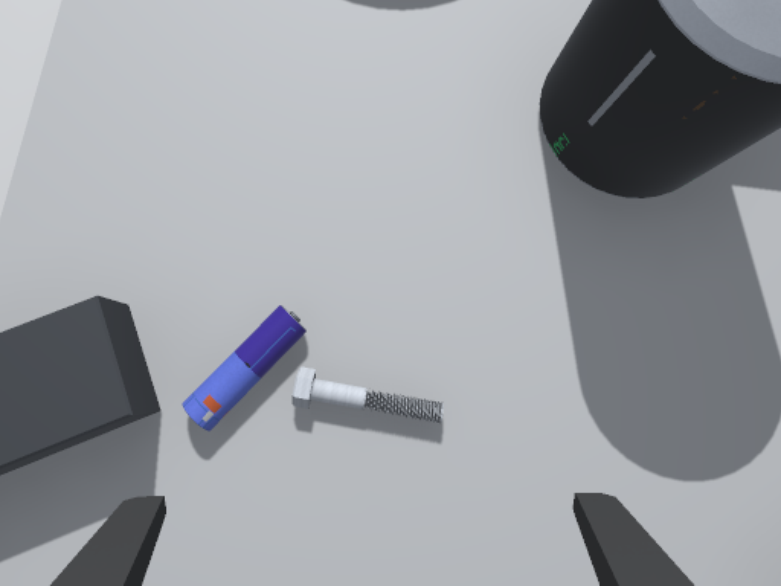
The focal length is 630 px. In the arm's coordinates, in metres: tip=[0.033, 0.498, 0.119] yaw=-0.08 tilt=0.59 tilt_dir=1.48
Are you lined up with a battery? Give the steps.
Battery: at (243, 368)
Where the gripper would land: (367, 433)
Gap right in the image ~ -0.044 m
Gap up in the image ~ 0.024 m
Image right, in the arm's axes = (cos(yaw), sin(yaw)) = (cos(-0.08), sin(-0.08)) = (0.997, -0.080)
Image up, in the arm's axes = (-sin(yaw), cos(yaw)) = (0.080, 0.997)
Move = gap right * image right + gap up * image up = -0.044 * (0.997, -0.080) + 0.024 * (0.080, 0.997) = (-0.042, 0.027) m
Goal = tip + move = (0.033, 0.498) + (-0.042, 0.027) = (-0.009, 0.525) m
Distance to move = sqrt((-0.042)**2 + 0.027**2) = 0.050 m
Lined up (within 0.02 m)? 0.050 >= 0.02, so no
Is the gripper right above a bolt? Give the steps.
Bolt: at (360, 397)
Where the gripper would land: (367, 433)
Gap right in the image ~ -0.002 m
Gap up in the image ~ 0.013 m
Image right, in the arm's axes = (cos(yaw), sin(yaw)) = (cos(-0.08), sin(-0.08)) = (0.997, -0.080)
Image up, in the arm's axes = (-sin(yaw), cos(yaw)) = (0.080, 0.997)
Move = gap right * image right + gap up * image up = -0.002 * (0.997, -0.080) + 0.013 * (0.080, 0.997) = (-0.001, 0.013) m
Goal = tip + move = (0.033, 0.498) + (-0.001, 0.013) = (0.032, 0.511) m
Distance to move = sqrt((-0.001)**2 + 0.013**2) = 0.013 m
Lined up (within 0.02 m)? 0.013 < 0.02, so yes
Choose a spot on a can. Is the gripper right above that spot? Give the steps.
Can: at (734, 16)
Where the gripper would land: (367, 433)
Gap right in the image ~ 0.091 m
Gap up in the image ~ 0.106 m
Image right, in the arm's axes = (cos(yaw), sin(yaw)) = (cos(-0.08), sin(-0.08)) = (0.997, -0.080)
Image up, in the arm's axes = (-sin(yaw), cos(yaw)) = (0.080, 0.997)
Move = gap right * image right + gap up * image up = 0.091 * (0.997, -0.080) + 0.106 * (0.080, 0.997) = (0.099, 0.098) m
Goal = tip + move = (0.033, 0.498) + (0.099, 0.098) = (0.132, 0.596) m
Distance to move = sqrt(0.099**2 + 0.098**2) = 0.139 m
Lined up (within 0.02 m)? 0.139 >= 0.02, so no
